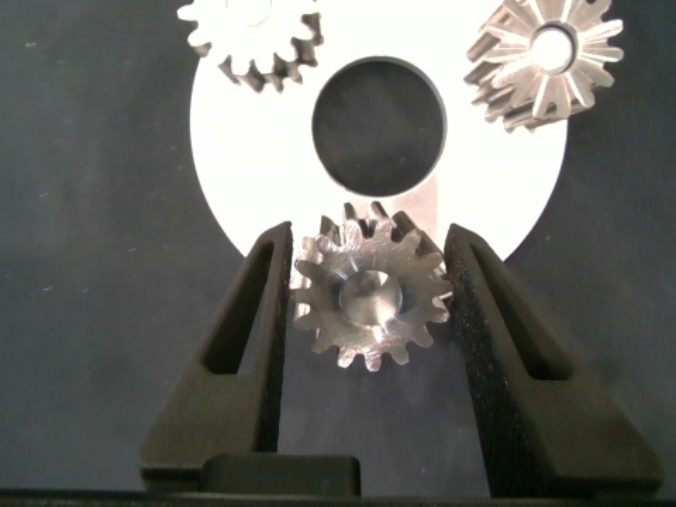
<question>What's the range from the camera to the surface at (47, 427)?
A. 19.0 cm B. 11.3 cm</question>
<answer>A. 19.0 cm</answer>
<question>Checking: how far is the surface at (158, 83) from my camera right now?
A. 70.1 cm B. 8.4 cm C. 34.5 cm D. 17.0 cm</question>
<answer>D. 17.0 cm</answer>
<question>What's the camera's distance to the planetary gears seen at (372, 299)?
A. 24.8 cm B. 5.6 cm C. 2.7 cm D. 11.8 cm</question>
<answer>D. 11.8 cm</answer>
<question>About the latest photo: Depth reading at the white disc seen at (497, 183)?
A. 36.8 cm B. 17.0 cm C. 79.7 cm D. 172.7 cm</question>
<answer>B. 17.0 cm</answer>
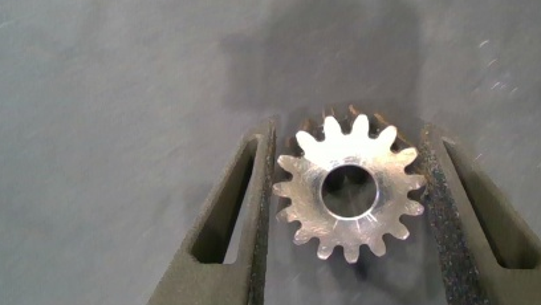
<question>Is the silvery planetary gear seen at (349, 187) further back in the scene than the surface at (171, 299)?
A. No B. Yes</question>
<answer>B. Yes</answer>
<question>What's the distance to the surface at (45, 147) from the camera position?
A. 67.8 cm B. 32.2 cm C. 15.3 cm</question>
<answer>C. 15.3 cm</answer>
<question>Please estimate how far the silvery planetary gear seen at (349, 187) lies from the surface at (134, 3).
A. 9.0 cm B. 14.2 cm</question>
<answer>A. 9.0 cm</answer>
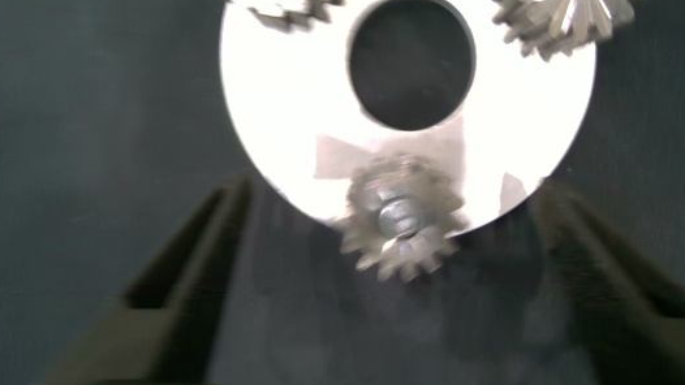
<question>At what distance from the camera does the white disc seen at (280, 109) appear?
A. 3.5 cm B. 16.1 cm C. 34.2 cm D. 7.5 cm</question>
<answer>B. 16.1 cm</answer>
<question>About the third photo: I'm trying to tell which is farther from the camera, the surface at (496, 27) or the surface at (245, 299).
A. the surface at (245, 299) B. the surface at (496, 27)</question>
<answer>A. the surface at (245, 299)</answer>
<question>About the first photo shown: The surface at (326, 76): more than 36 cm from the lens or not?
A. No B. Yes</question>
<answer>A. No</answer>
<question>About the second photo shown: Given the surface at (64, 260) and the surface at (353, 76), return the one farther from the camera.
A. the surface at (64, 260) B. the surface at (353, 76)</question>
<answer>A. the surface at (64, 260)</answer>
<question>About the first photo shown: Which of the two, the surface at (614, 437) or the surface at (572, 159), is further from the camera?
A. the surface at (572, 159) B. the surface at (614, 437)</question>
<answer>A. the surface at (572, 159)</answer>
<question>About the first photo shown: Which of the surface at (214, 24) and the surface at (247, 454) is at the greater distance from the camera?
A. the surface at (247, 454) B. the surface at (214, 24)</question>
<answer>B. the surface at (214, 24)</answer>
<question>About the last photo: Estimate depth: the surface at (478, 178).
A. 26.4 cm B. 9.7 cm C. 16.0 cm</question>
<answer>C. 16.0 cm</answer>
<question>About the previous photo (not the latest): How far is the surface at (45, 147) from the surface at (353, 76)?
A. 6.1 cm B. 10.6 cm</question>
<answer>B. 10.6 cm</answer>
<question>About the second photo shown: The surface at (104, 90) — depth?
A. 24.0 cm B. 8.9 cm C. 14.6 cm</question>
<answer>C. 14.6 cm</answer>
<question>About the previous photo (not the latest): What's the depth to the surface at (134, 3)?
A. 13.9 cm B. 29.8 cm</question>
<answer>A. 13.9 cm</answer>
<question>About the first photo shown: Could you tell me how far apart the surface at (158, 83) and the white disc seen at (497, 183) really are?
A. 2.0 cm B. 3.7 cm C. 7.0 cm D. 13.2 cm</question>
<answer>D. 13.2 cm</answer>
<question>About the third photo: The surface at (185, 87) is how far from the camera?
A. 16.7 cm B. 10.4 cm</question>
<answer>A. 16.7 cm</answer>
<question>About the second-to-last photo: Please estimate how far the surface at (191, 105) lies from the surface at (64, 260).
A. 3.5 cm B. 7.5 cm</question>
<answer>B. 7.5 cm</answer>
